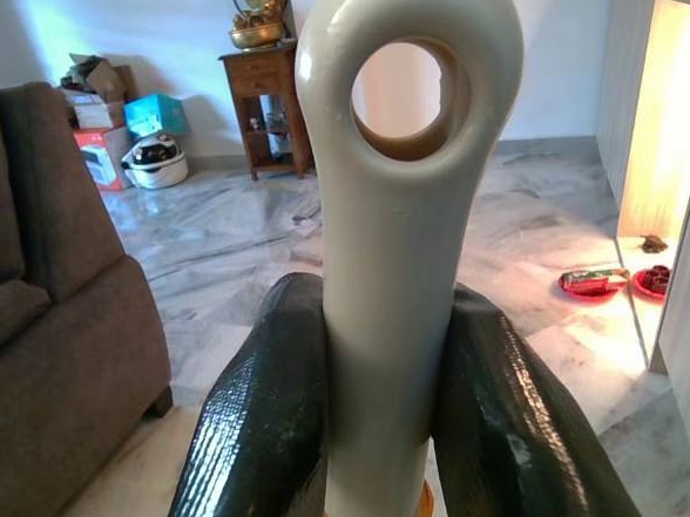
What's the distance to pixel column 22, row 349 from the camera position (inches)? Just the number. 31.9
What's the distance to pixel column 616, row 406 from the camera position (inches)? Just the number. 40.4
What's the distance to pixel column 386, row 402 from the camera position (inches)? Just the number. 3.0
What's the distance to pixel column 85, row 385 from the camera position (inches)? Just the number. 35.6
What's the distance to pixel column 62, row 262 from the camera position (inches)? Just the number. 34.4
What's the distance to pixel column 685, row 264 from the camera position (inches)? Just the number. 36.1
